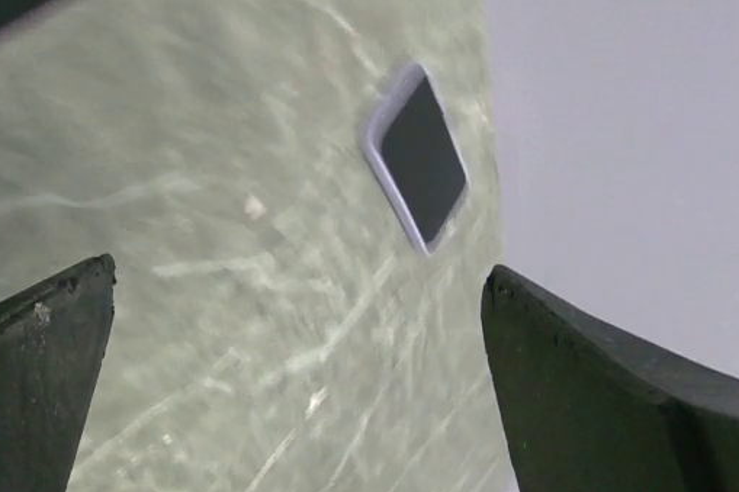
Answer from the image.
How much does the wrist need to advance for the fingertips to be even with the phone at 411,151?
[A] 33 in
[B] 17 in
[C] 5 in
[D] 9 in
Answer:
D
Should the hand be moved left or right to match up with the phone at 411,151?
[A] left
[B] right
Answer:
B
